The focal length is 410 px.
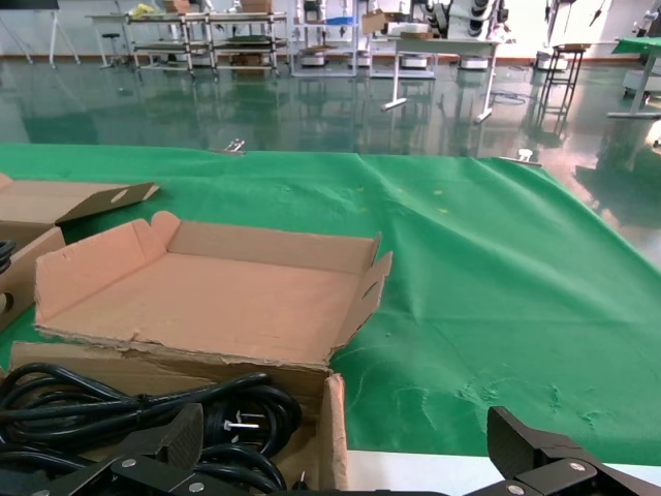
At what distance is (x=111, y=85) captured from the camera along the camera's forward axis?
4.379m

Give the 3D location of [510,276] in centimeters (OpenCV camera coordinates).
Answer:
(18.0, 2.6, 40.7)

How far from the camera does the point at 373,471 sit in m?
0.240

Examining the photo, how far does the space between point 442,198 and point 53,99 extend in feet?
15.236

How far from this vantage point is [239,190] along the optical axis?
1.927 feet

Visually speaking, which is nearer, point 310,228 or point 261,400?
point 261,400

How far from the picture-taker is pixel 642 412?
272mm

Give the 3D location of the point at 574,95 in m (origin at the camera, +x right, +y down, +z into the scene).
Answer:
(2.339, -1.494, 3.867)

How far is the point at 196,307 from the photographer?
1.134 feet

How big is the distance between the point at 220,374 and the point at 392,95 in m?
3.749

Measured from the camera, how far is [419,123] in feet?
10.446

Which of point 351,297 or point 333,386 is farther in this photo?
point 351,297

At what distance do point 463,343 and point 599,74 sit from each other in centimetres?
547.8

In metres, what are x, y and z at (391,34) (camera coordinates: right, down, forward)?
(0.425, -1.546, 2.882)

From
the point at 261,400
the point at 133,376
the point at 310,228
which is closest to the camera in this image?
the point at 261,400

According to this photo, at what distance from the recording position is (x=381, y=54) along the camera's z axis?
14.967 feet

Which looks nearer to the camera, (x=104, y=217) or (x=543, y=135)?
(x=104, y=217)

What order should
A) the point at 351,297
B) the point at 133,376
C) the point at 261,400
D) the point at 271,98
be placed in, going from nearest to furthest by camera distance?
the point at 261,400, the point at 133,376, the point at 351,297, the point at 271,98

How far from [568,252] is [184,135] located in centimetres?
307.9

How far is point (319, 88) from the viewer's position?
4134 mm

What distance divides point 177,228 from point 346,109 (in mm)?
3298

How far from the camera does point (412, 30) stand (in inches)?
112.43

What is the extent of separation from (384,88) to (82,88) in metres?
3.221
